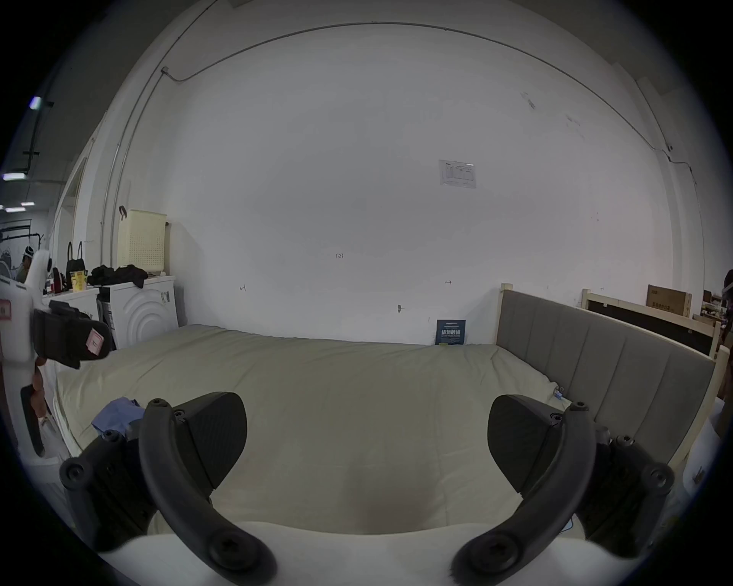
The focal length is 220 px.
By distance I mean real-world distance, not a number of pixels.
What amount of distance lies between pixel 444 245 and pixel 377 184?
50.8cm

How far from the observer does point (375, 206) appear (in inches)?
44.68

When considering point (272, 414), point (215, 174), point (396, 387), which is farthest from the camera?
point (215, 174)

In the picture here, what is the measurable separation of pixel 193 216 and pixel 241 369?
1.287 meters

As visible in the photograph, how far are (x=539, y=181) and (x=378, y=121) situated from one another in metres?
1.111

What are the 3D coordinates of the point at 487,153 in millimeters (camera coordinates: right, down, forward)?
(744, -863, 1024)

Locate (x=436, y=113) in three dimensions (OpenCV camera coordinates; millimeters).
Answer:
(437, -1127, 1010)

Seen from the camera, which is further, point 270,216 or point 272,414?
point 270,216

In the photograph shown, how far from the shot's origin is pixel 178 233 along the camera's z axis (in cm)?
124.6

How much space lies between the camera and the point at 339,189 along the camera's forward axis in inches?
44.70

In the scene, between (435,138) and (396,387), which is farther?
(435,138)

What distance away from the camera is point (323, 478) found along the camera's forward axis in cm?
33.1

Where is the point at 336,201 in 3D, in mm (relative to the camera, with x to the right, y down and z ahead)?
(-171, -516, 1146)

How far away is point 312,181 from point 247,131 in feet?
2.443

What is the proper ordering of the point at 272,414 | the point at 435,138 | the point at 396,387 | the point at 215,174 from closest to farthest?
1. the point at 272,414
2. the point at 396,387
3. the point at 435,138
4. the point at 215,174

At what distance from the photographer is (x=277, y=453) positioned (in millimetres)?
379

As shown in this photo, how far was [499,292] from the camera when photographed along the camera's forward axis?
1.140 m

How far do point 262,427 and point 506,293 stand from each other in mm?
1239

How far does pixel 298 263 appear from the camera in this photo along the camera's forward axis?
1205 millimetres

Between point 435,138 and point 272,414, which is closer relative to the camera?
point 272,414

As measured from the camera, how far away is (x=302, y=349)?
99.9cm

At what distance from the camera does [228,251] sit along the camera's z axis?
4.036ft

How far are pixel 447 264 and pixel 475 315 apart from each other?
346mm
